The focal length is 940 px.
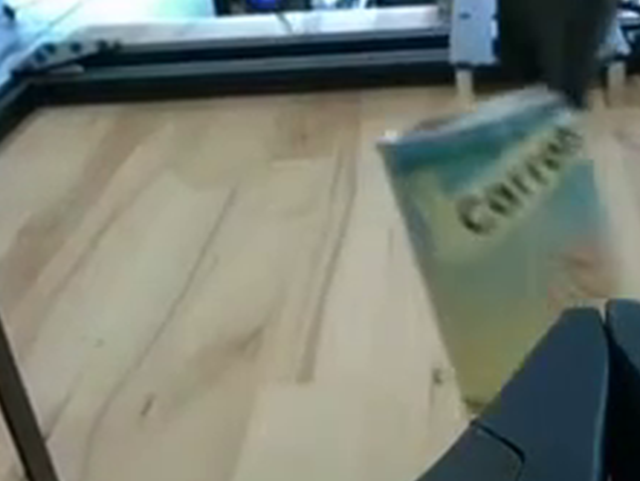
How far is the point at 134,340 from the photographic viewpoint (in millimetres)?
451

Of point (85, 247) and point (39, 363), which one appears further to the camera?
point (85, 247)

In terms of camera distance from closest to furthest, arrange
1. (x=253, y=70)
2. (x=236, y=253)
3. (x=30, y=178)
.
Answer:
(x=236, y=253) < (x=30, y=178) < (x=253, y=70)

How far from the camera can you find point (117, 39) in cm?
78.6

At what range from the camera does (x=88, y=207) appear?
1.866ft

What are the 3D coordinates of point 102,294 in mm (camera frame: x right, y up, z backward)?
(-101, -25, -486)

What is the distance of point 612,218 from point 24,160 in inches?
14.70

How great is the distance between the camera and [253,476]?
14.30 inches

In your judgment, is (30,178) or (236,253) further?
(30,178)

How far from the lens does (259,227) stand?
20.55 inches

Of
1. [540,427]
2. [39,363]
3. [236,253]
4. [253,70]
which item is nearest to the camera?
[540,427]

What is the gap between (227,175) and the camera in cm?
58.4

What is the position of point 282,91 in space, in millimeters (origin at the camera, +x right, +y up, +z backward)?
(-24, 108, -687)

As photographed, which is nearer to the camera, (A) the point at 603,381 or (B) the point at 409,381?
(A) the point at 603,381

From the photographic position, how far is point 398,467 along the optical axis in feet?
1.161

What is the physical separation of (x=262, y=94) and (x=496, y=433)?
2.074 feet

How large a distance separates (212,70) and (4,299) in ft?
0.854

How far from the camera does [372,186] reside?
0.545 metres

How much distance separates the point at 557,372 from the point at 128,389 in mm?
355

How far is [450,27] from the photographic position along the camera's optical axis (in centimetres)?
72.0

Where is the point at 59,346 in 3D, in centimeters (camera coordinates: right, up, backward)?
(-11.3, -4.6, -45.5)

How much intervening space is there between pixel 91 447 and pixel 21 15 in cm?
352.1
